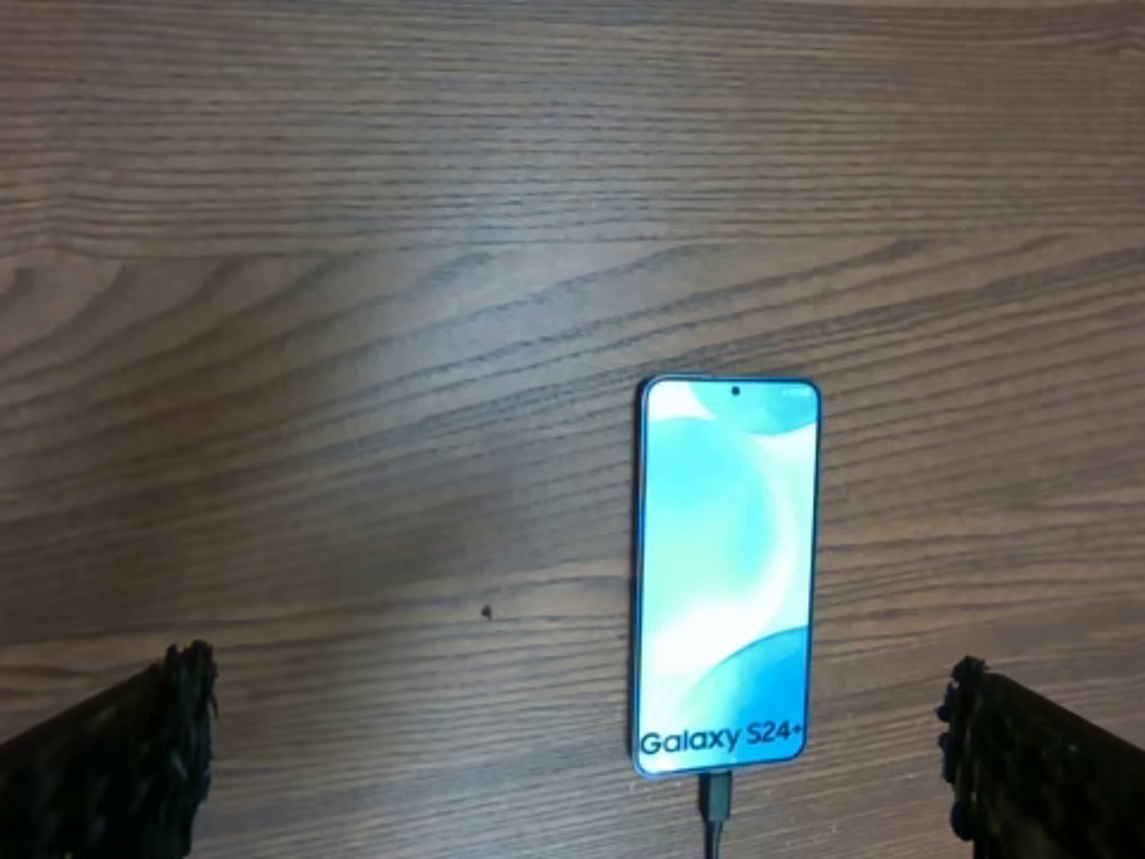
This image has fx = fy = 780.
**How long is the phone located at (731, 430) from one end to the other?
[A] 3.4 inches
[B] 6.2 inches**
B

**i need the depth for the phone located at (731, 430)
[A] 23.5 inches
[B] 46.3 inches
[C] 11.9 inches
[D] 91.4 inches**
C

